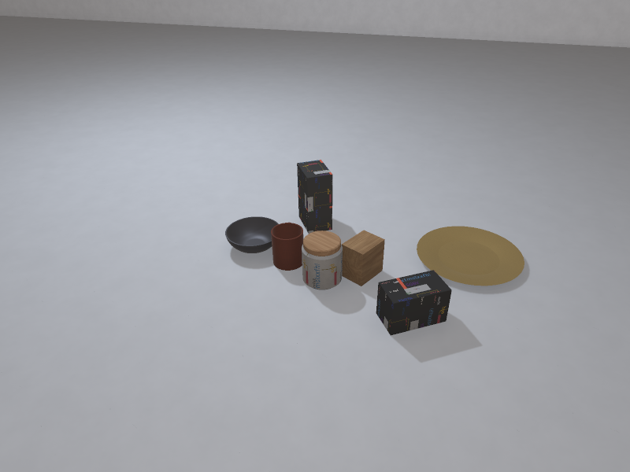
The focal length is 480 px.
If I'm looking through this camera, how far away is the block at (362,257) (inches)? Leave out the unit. 39.9
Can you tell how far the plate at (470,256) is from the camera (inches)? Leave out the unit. 44.9
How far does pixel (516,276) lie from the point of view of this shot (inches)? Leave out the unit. 41.5
